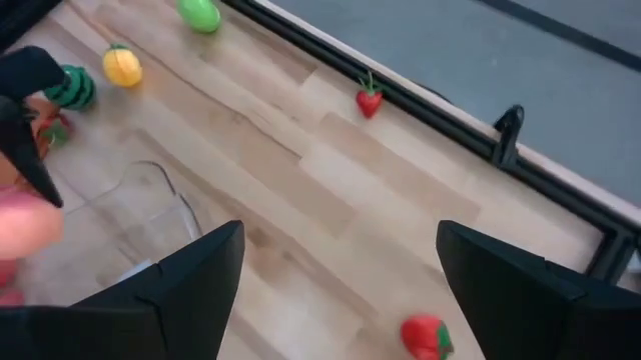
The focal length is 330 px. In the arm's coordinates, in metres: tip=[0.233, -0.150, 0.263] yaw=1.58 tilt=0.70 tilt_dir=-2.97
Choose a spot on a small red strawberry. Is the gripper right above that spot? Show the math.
Small red strawberry: at (371, 95)
Where the gripper would land: (364, 274)
Offset right in the image ≈ 0.018 m
Offset up in the image ≈ 0.212 m
Image right, in the arm's axes = (cos(yaw), sin(yaw)) = (cos(1.58), sin(1.58)) = (-0.009, 1.000)
Image up, in the arm's axes = (-sin(yaw), cos(yaw)) = (-1.000, -0.009)
Move = offset right × image right + offset up × image up = 0.018 × (-0.009, 1.000) + 0.212 × (-1.000, -0.009) = (-0.212, 0.016) m
Goal = tip + move = (0.233, -0.150) + (-0.212, 0.016) = (0.021, -0.134) m
Distance to move = √((-0.212)² + 0.016²) = 0.213 m
Lined up (within 0.02 m)? 0.213 ≥ 0.02, so no
